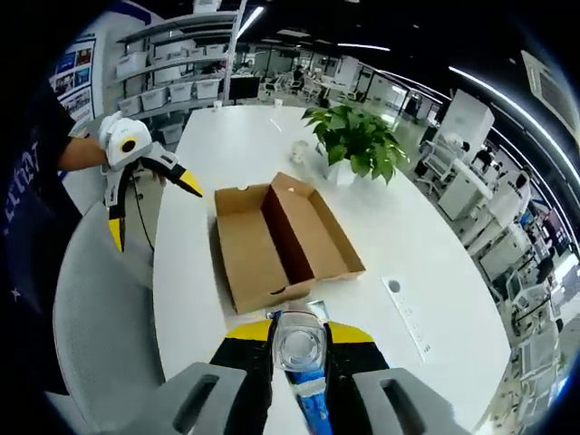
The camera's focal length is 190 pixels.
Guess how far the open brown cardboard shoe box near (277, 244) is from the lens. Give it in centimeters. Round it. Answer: 48 centimeters or so.
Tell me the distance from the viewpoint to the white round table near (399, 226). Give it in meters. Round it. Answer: Depth: 0.65 meters.
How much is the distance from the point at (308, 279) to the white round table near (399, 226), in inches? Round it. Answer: Close to 19 inches.
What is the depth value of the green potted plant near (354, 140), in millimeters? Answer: Its depth is about 546 millimeters.
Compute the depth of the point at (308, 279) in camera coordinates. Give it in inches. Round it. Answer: Close to 14 inches.
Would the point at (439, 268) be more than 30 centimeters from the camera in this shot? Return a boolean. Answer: true
